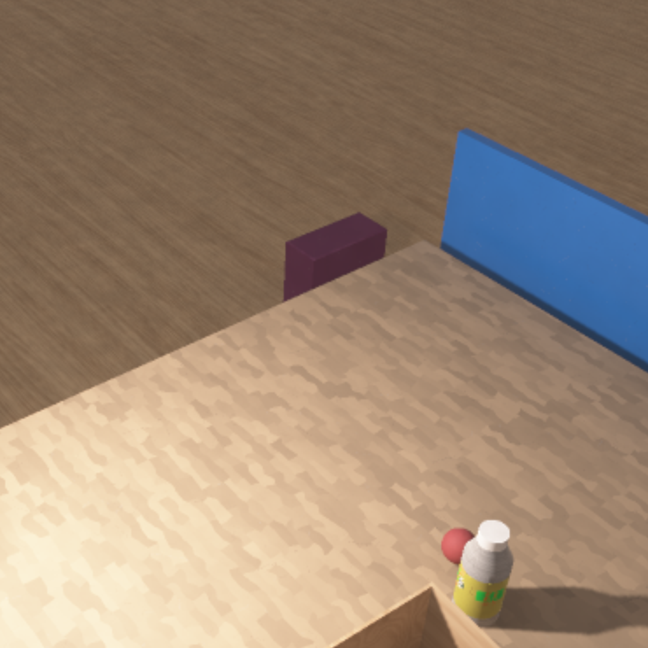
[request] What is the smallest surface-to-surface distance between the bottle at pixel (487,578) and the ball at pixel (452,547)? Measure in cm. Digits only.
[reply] 2
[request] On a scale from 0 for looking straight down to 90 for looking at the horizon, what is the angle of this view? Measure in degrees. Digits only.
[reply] 54
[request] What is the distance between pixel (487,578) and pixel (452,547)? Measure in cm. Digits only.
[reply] 9
